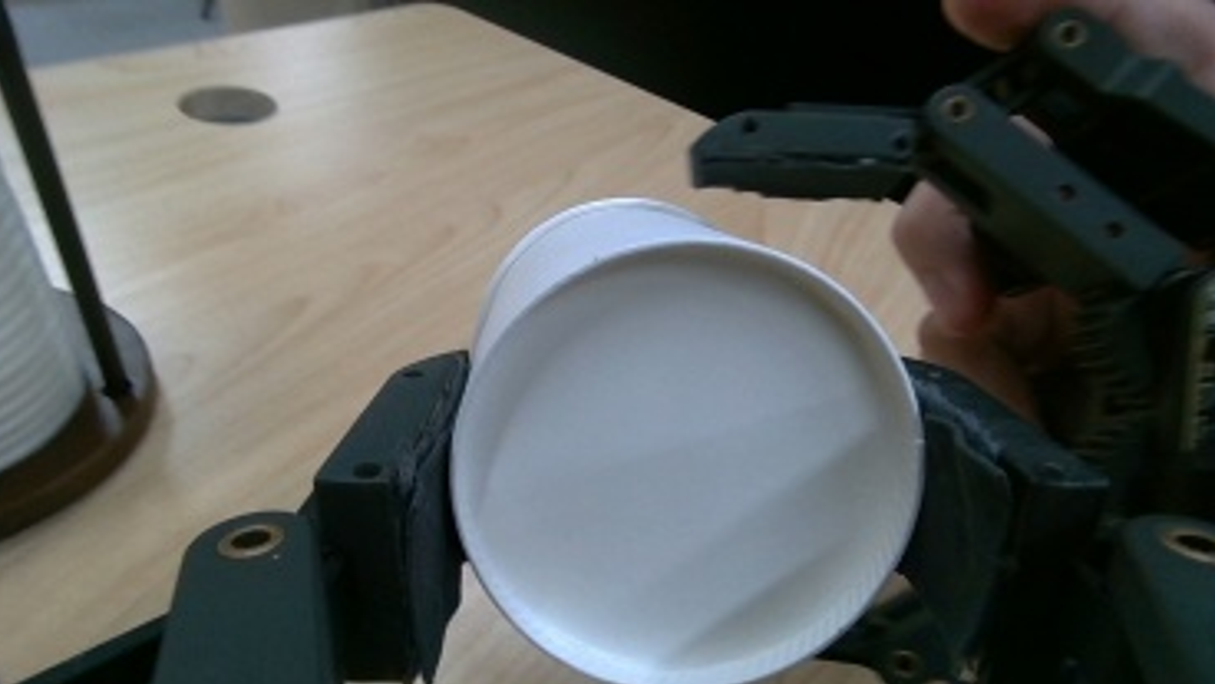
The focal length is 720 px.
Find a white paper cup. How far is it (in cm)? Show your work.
Pixel: (688, 444)
Endpoints: (469, 387), (907, 533)
Span in the image = sqrt((907 - 469)^2 + (533 - 387)^2) = 462 px
Physical span: about 5.8 cm
Distance from the camera = focal length * physical span / span in the image = 720 * 5.8 / 462 = 9.0 cm
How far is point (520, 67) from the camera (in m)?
0.510
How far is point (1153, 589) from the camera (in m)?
0.060
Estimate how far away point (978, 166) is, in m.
0.123
